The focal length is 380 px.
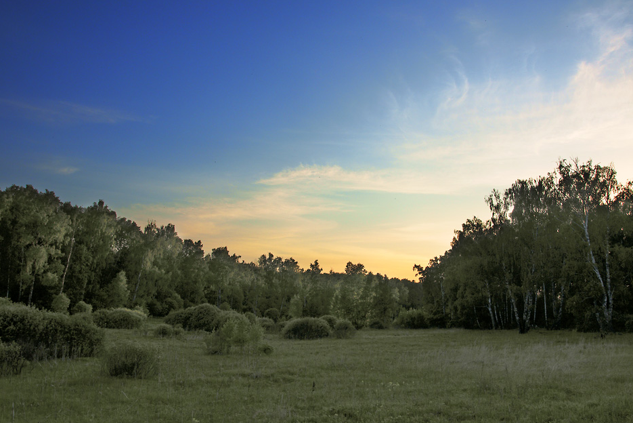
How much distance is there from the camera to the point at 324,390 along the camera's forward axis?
34.4 feet

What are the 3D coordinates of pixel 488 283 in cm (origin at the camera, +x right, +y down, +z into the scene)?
(1759, 739, 3842)

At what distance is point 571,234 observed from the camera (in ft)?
99.3

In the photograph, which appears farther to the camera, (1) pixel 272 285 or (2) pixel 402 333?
(1) pixel 272 285

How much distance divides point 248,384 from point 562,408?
26.7 ft

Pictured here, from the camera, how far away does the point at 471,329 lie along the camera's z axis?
4217 centimetres

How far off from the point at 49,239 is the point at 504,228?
47.3 m

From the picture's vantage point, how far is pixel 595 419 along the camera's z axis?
7.30 meters

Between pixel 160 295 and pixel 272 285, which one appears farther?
pixel 272 285

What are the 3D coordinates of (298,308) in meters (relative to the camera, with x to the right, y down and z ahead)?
(-2.53, 14.39, 56.46)

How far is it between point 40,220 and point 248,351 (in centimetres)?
3541

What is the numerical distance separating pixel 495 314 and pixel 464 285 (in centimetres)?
460

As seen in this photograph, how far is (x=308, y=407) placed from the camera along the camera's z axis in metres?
8.67

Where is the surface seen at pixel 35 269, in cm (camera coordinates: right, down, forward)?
(-2967, 617, 4157)

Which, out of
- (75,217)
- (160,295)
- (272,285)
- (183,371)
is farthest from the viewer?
(272,285)

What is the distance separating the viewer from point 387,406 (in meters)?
8.64

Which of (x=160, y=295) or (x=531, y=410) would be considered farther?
(x=160, y=295)

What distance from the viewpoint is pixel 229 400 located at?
9309mm

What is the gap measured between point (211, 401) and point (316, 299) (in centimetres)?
5563

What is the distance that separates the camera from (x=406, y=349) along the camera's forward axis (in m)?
21.3

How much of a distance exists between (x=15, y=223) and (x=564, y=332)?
2152 inches

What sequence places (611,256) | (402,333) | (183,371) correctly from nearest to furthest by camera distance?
(183,371) < (611,256) < (402,333)

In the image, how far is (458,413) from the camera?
7.94m
